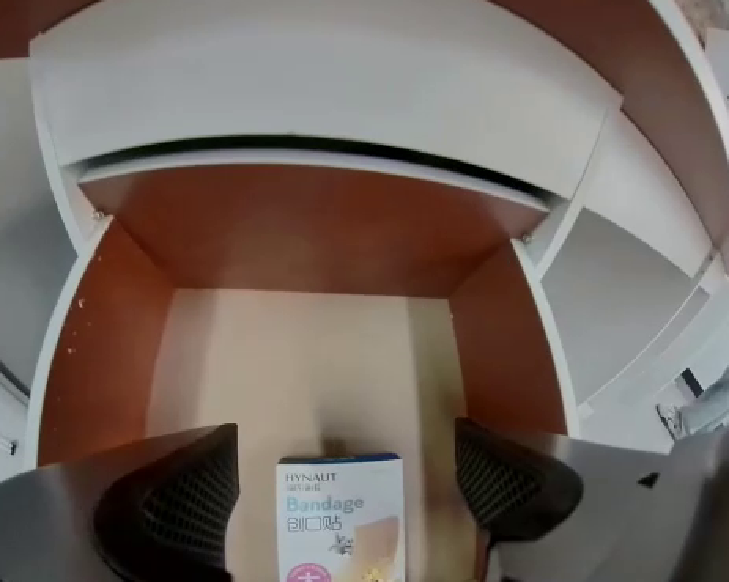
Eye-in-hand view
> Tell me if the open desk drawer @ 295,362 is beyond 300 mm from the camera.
Nope
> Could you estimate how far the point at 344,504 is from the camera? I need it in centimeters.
12.5 cm
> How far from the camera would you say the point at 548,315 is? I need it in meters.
0.130 m
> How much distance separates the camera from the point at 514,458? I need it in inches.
2.4 in
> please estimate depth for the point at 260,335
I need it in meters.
0.188 m
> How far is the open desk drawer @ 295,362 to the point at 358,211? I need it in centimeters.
12.6 cm
